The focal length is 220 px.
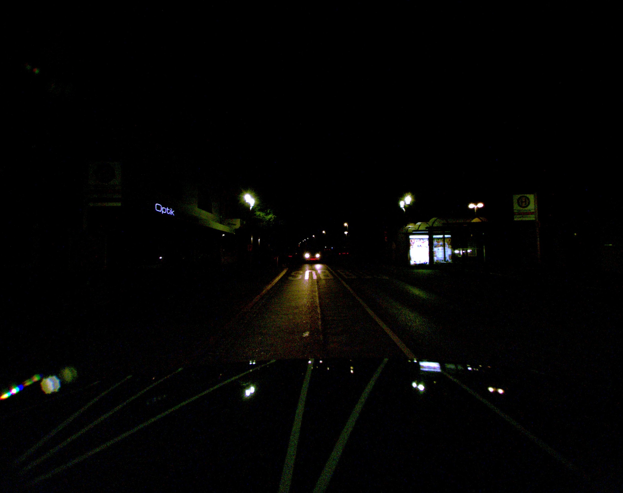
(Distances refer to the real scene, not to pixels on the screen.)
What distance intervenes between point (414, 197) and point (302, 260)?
1169 inches

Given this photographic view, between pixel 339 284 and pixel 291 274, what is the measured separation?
16.4 ft

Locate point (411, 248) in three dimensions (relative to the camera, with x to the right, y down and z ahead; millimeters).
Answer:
(6198, -46, 13758)

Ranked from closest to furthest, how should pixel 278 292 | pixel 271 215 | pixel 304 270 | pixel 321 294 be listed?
pixel 321 294 → pixel 278 292 → pixel 304 270 → pixel 271 215

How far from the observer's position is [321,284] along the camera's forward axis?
32.2 feet

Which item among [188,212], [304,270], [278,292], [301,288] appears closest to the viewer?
[278,292]

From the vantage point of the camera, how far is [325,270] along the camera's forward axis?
15.4m

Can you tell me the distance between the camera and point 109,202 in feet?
15.5

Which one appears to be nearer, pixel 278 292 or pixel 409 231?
pixel 278 292

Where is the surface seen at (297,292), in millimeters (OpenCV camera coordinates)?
(-581, 1631, 8151)

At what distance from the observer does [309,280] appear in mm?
10890

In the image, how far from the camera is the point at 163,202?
37.4ft

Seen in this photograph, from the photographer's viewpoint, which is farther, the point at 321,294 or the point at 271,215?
the point at 271,215

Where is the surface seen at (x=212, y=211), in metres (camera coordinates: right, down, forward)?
(-7.83, -2.87, 17.00)

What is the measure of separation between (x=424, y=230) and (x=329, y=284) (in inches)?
268

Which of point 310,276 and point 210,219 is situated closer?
point 310,276

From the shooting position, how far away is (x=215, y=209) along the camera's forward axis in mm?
17641

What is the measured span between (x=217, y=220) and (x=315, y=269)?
919 cm

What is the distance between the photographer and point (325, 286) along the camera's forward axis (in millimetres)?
9174

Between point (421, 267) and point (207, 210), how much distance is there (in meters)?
15.9

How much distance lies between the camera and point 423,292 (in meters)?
8.09

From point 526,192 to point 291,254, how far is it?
2838 centimetres

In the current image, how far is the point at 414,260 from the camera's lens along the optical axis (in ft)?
45.3
